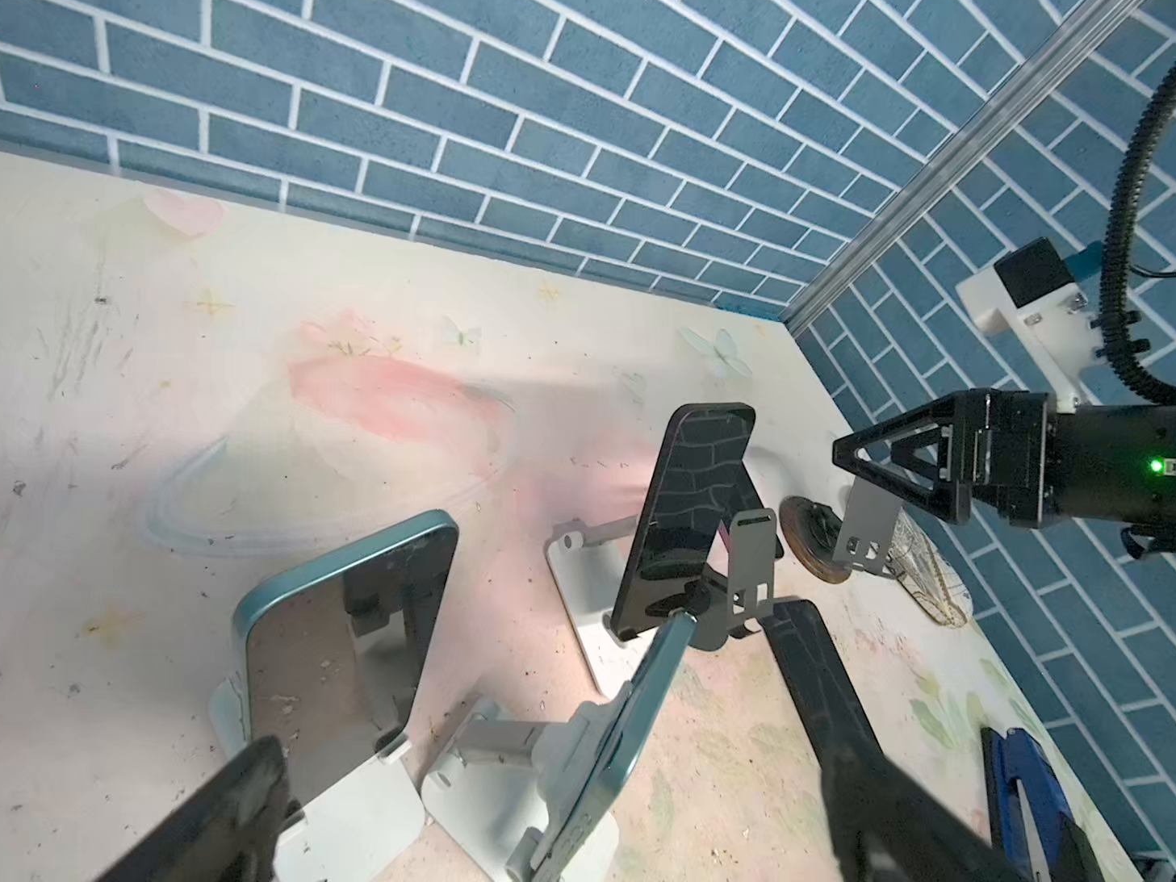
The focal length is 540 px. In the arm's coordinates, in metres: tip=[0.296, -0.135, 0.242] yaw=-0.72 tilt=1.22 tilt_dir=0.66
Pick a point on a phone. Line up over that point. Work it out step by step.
Phone: pixel (697, 490)
Where the gripper would land: (310, 877)
Offset right in the image ~ 0.156 m
Offset up in the image ~ 0.168 m
Image right, in the arm's axes = (cos(yaw), sin(yaw)) = (cos(-0.72), sin(-0.72)) = (0.752, -0.659)
Image up, in the arm's axes = (-sin(yaw), cos(yaw)) = (0.659, 0.752)
Move = offset right * image right + offset up * image up = 0.156 * (0.752, -0.659) + 0.168 * (0.659, 0.752) = (0.228, 0.024) m
Goal = tip + move = (0.296, -0.135) + (0.228, 0.024) = (0.524, -0.111) m
Distance to move = sqrt(0.228**2 + 0.024**2) = 0.229 m
Lined up before moving (within 0.02 m)? 0.229 >= 0.02, so no
